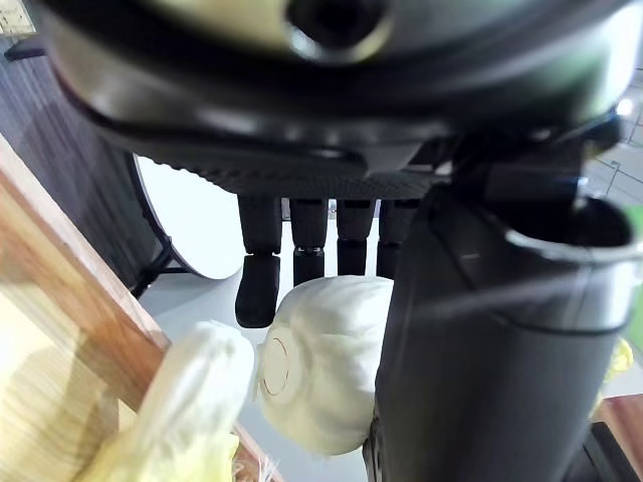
### If I'm looking through this camera, how far away is the point at column 364, row 319, in millimeters?
95 mm.

### What's the depth to the point at column 243, row 47, in millimeters?
Depth: 41 mm.

### Calculate the distance from the point at column 364, row 319 to the point at column 53, row 410. Use millimeters.
~249 mm

### Report the depth value at the point at column 53, row 410. Use millimeters.
Somewhere near 206 mm.

### Report the point-to-point distance between the point at column 20, row 413 and the point at column 39, row 390. Use millimeters.
I get 18 mm.

### Estimate depth: the point at column 20, row 413. Use millimeters.
Approximately 182 mm.

### Looking at this photo, what's the depth of the point at column 39, row 390, in millimeters?
198 mm from the camera.

